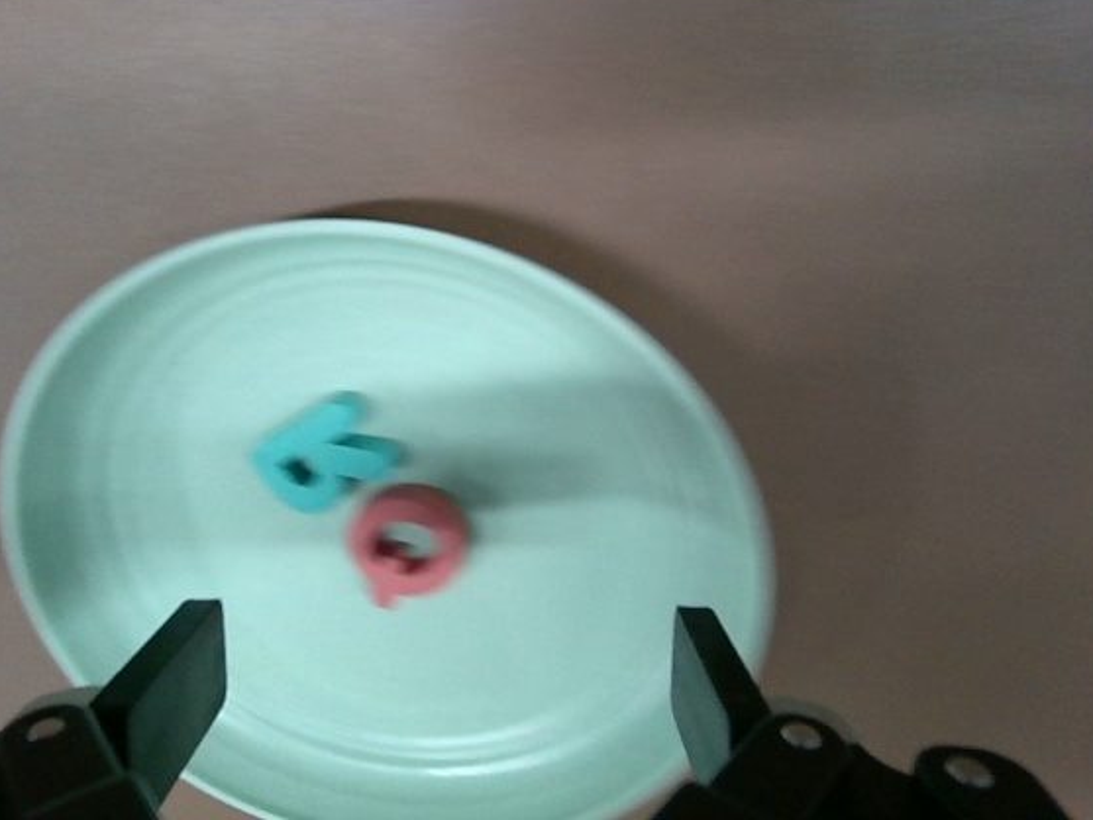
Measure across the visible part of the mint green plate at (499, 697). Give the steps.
Real size ≈ 19.4 cm
Opposite edges: (2, 519), (762, 519)
Size in the image = 762 - 2 = 760 px
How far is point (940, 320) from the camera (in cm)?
18.3
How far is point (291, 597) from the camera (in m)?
0.230
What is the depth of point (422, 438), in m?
0.204
